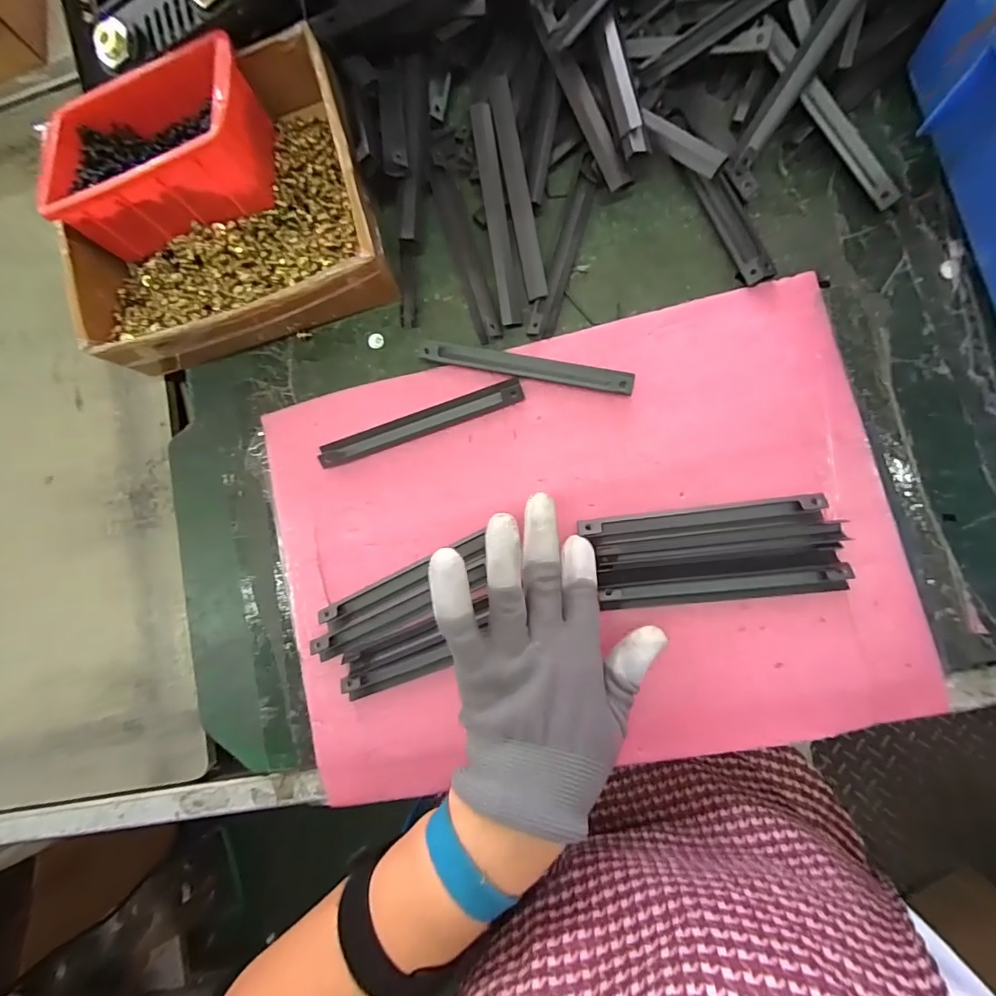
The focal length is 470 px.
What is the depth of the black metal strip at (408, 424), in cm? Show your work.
Endpoints: (318, 461), (521, 388)
Physical size ~ 14.9 cm
Size in pixels = sqrt((521 - 318)**2 + (461 - 388)**2) = 216 px
Depth = focal length * physical size / size in pixels = 470 * 14.9 / 216 = 32.4 cm
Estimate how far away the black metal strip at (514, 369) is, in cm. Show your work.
Endpoints: (423, 349), (633, 385)
Physical size ~ 14.5 cm
Size in pixels = sqrt((633 - 423)**2 + (385 - 349)**2) = 213 px
Depth = focal length * physical size / size in pixels = 470 * 14.5 / 213 = 32.0 cm
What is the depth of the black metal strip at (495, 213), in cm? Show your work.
Endpoints: (480, 101), (513, 326)
Physical size ~ 15.6 cm
Size in pixels = sqrt((513 - 480)**2 + (326 - 101)**2) = 227 px
Depth = focal length * physical size / size in pixels = 470 * 15.6 / 227 = 32.3 cm
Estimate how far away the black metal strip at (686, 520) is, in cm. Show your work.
Endpoints: (578, 534), (827, 504)
Physical size ~ 15.8 cm
Size in pixels = sqrt((827 - 578)**2 + (534 - 504)**2) = 251 px
Depth = focal length * physical size / size in pixels = 470 * 15.8 / 251 = 29.6 cm
